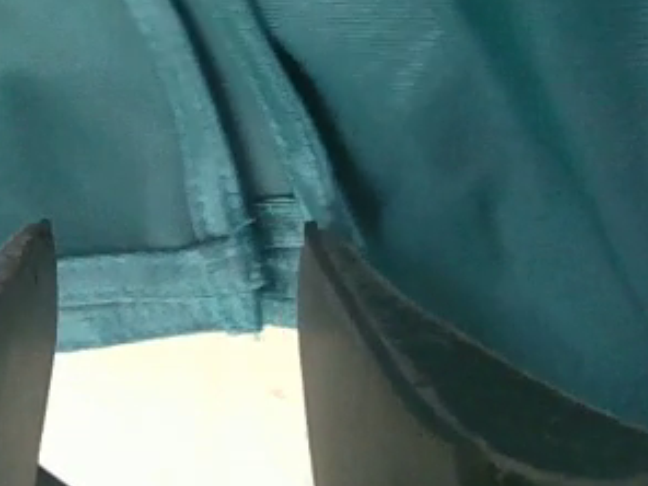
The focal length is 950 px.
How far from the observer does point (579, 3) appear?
10.8 centimetres

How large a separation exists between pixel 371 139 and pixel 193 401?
3.91 inches

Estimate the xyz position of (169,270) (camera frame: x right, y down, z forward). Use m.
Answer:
(-0.028, 0.005, 0.168)

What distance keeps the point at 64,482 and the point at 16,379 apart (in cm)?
17.6

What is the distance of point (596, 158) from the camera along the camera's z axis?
0.383 ft

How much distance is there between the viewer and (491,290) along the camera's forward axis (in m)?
0.137

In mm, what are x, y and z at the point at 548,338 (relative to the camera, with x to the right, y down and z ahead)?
(30, 12, 135)

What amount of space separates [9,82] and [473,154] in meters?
0.084

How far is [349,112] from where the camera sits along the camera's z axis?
0.437ft

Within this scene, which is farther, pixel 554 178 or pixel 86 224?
pixel 86 224

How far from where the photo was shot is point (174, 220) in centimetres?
16.1

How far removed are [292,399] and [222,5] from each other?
9.1 cm

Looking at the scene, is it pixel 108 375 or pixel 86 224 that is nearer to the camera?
pixel 86 224

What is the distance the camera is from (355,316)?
4.26 inches

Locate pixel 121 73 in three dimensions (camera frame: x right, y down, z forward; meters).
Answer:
(-0.033, -0.027, 0.149)

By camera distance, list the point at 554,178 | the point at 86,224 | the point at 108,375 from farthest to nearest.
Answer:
the point at 108,375 → the point at 86,224 → the point at 554,178

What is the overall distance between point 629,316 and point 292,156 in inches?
1.98

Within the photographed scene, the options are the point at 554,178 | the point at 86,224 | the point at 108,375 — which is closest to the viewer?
the point at 554,178

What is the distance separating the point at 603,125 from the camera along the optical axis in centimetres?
11.4

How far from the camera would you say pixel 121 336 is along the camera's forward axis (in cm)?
18.5

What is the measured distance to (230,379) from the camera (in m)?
0.201
